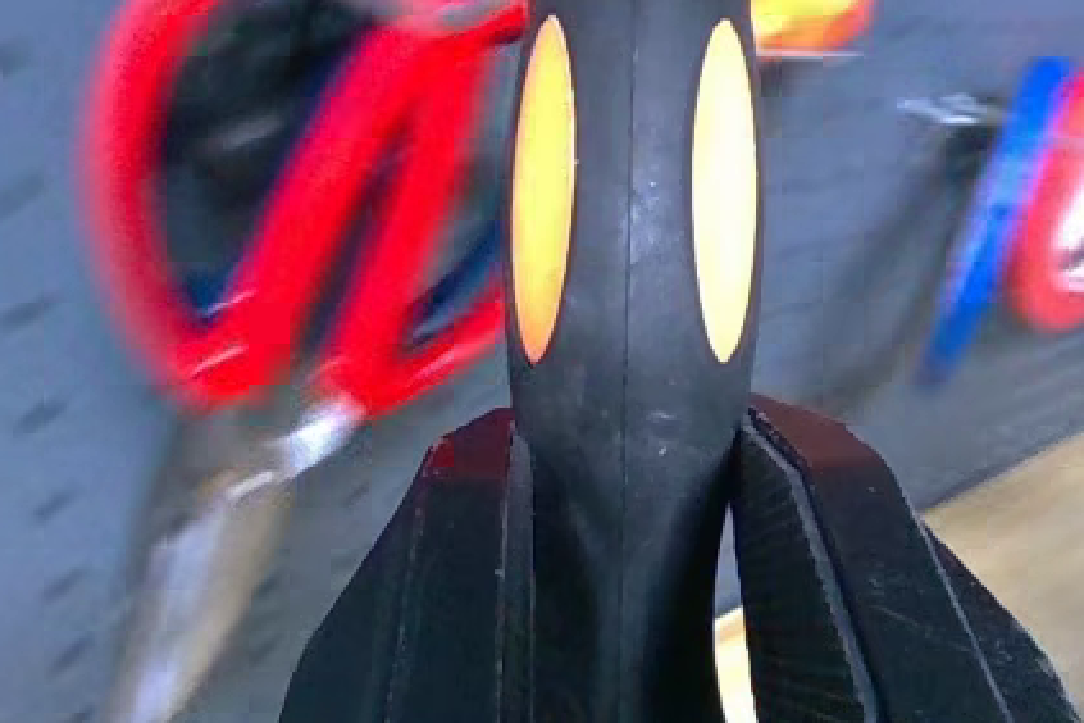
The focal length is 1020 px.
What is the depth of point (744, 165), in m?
0.097
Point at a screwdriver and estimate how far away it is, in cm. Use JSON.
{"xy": [634, 208], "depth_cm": 9.1}
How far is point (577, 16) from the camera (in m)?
0.095
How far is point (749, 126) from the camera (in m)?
0.098
